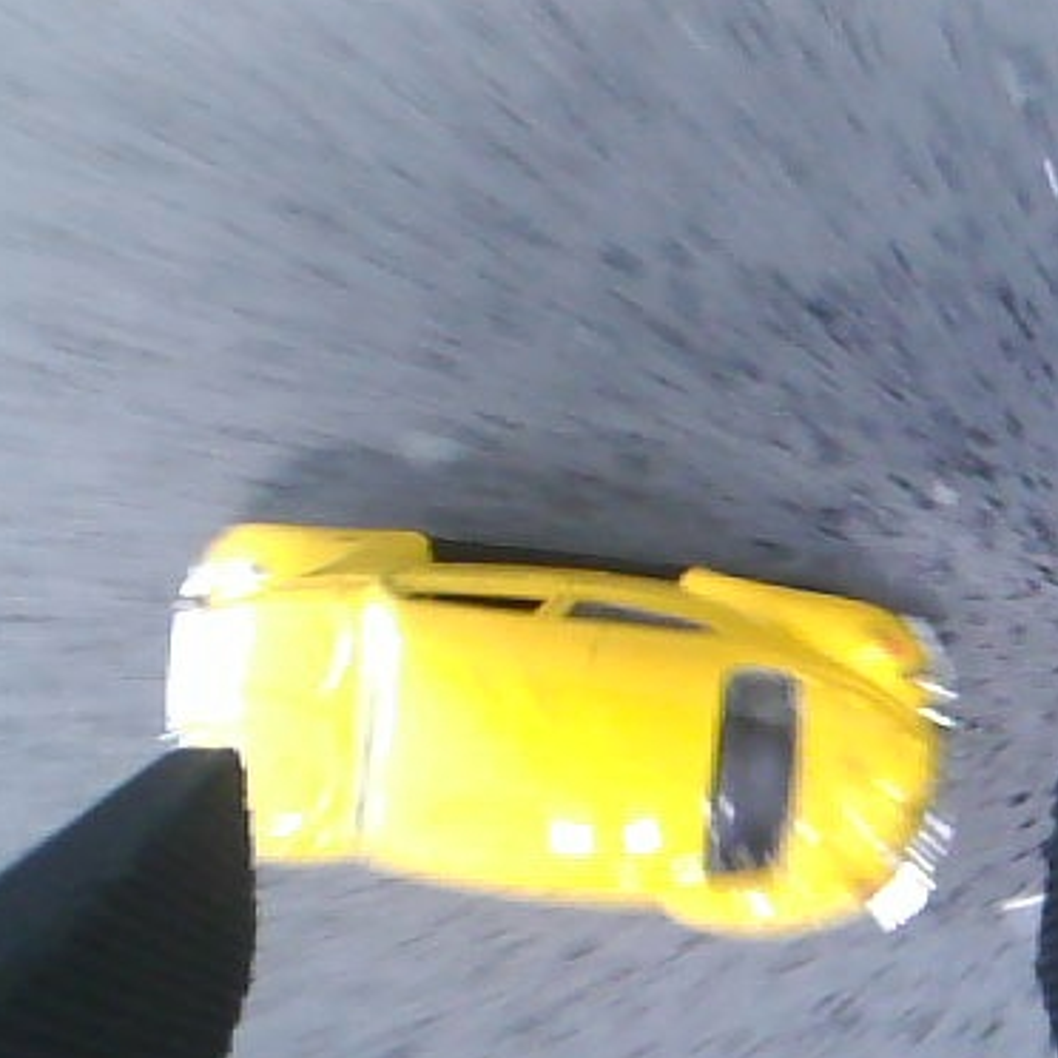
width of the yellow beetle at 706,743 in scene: 4.3 cm.
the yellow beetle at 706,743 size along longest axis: 10.0 cm.
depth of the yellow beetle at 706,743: 16.9 cm.
